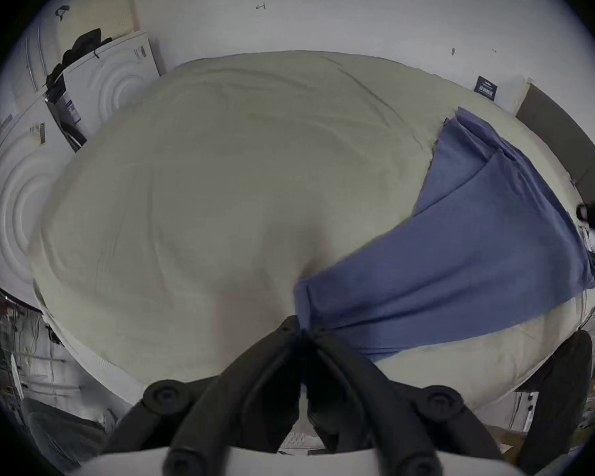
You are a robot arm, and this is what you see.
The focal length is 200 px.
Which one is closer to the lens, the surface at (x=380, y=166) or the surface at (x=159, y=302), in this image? the surface at (x=159, y=302)
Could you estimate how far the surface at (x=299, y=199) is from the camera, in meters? 0.167 m
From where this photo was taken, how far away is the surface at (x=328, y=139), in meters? 0.207 m
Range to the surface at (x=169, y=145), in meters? 0.223 m
